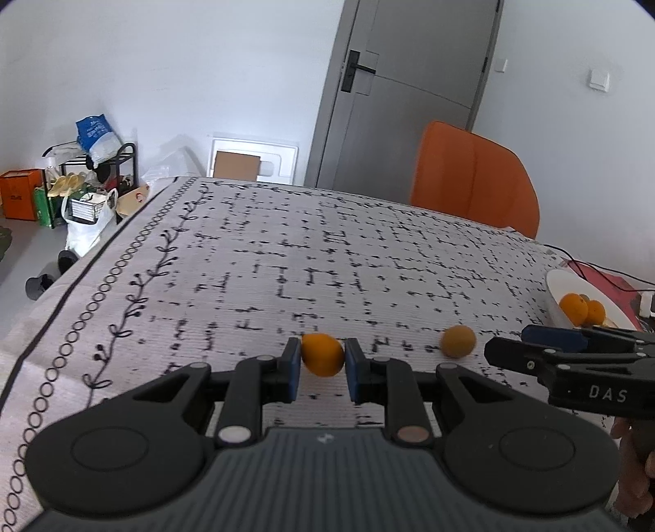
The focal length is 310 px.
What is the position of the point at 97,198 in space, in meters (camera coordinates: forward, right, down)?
(1.139, -1.104, -0.363)

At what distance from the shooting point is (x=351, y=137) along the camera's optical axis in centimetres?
151.1

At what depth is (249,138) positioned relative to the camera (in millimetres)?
1471

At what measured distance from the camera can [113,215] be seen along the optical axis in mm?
1216

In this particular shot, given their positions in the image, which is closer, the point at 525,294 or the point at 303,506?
the point at 303,506

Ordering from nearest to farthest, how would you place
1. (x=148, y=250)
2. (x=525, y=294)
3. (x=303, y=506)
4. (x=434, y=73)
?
(x=303, y=506) → (x=148, y=250) → (x=525, y=294) → (x=434, y=73)

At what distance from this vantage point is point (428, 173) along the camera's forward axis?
63.0 centimetres

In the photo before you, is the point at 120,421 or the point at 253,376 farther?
the point at 253,376

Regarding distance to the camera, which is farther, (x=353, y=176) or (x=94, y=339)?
(x=353, y=176)

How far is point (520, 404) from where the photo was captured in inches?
2.46

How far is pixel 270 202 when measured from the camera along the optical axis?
37.3 centimetres

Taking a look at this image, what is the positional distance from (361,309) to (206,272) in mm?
126

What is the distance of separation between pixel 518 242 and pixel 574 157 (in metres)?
0.792

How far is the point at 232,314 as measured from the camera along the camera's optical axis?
0.659 feet

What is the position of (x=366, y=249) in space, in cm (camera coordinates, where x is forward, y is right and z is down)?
(32.0, 4.4, -2.6)

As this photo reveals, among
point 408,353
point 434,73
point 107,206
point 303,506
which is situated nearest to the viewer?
point 303,506

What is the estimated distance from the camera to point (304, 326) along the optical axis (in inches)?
8.03

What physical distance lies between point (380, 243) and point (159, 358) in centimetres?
25.4

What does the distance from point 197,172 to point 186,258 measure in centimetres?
138.6

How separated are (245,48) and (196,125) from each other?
0.490 m

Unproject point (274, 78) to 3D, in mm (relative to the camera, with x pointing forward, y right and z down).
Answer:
(1300, -257, -986)

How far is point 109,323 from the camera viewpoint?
16.4 centimetres

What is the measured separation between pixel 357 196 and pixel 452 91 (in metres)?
1.455
